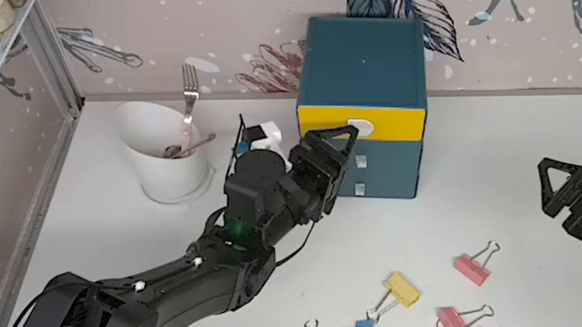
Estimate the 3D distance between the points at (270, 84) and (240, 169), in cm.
58.1
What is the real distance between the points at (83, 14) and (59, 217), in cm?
36.3
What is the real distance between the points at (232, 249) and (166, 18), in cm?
60.0
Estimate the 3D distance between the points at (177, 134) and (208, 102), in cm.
20.5
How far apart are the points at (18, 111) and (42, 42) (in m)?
0.129
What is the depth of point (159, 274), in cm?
59.3
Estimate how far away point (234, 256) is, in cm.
68.9
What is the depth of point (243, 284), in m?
0.675
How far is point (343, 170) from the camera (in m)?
0.786
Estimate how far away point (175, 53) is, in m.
1.213
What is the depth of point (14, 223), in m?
1.108
